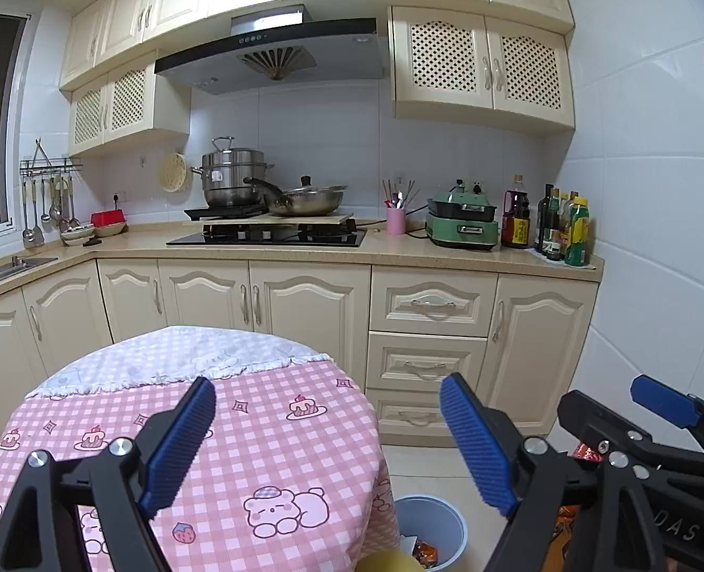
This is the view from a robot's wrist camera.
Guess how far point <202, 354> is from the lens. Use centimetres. Point <202, 354> sits about 52.6 centimetres away.
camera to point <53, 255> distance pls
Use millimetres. Approximately 1054 millimetres.
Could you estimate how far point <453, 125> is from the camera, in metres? Roughly 1.328 metres from the viewpoint.
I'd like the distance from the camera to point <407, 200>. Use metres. 1.401 metres or so.
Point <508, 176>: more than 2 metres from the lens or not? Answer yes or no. No.
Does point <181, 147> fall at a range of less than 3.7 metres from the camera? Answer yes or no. Yes.
